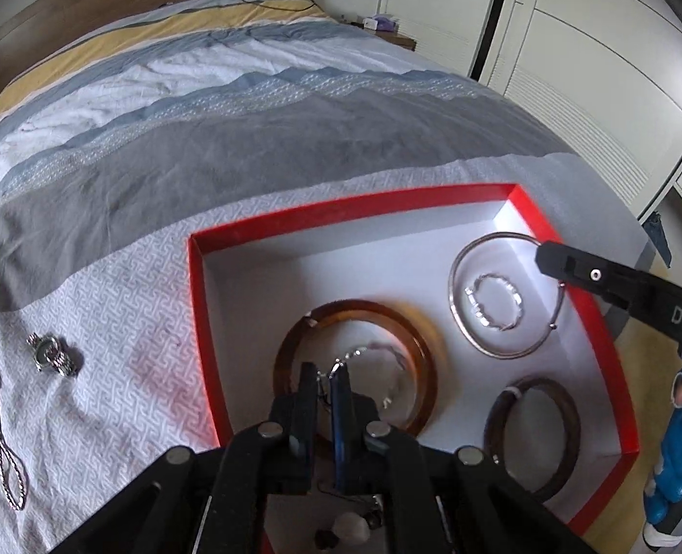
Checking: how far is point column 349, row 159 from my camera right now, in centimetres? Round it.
approximately 21cm
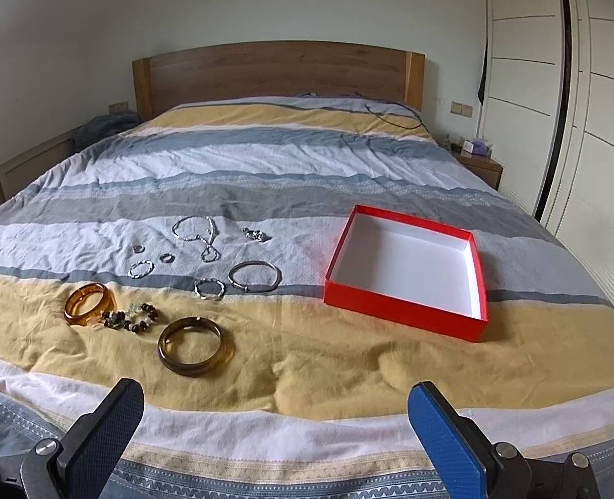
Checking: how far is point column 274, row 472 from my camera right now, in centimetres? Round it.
approximately 19cm
